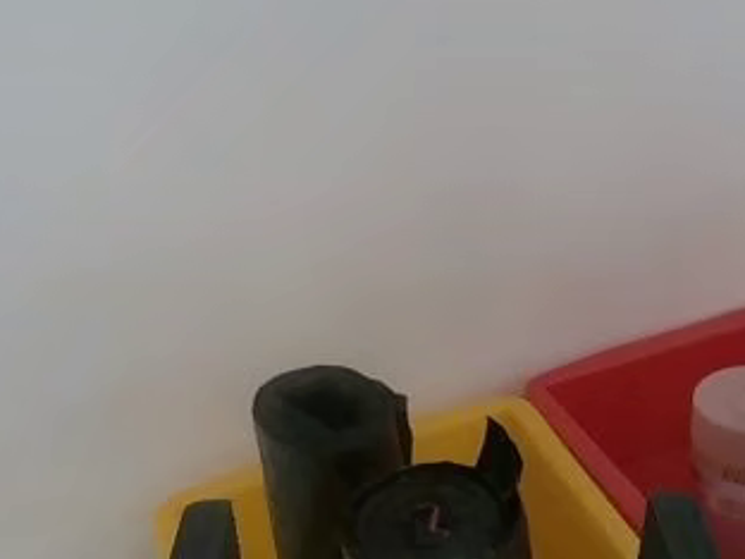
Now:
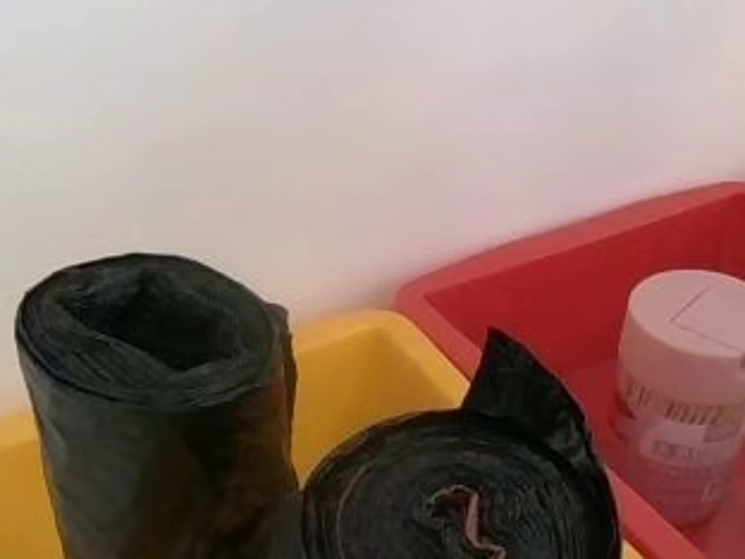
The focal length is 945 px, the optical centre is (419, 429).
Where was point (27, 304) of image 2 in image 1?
[259, 392]
